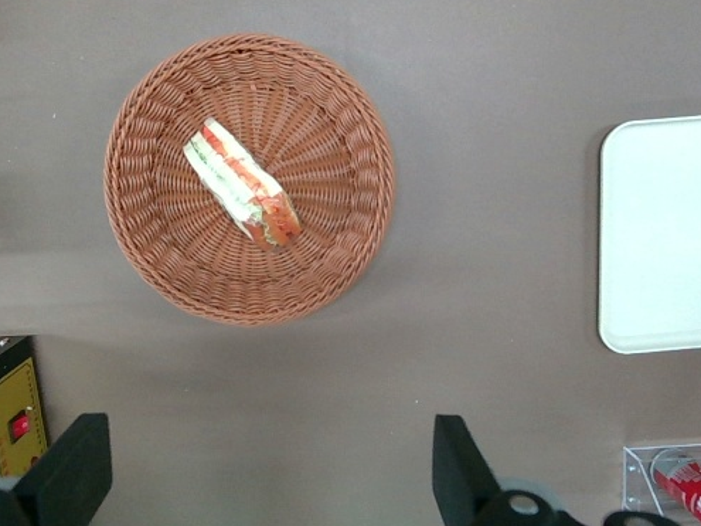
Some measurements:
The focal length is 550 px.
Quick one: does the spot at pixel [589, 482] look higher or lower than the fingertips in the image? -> The spot at pixel [589, 482] is lower in the image.
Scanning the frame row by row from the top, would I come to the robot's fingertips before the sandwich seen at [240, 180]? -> No.
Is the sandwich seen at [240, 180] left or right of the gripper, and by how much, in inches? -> About 2.2in to the left, I think.
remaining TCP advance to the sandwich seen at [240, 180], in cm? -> 35.5cm in the pointing direction.
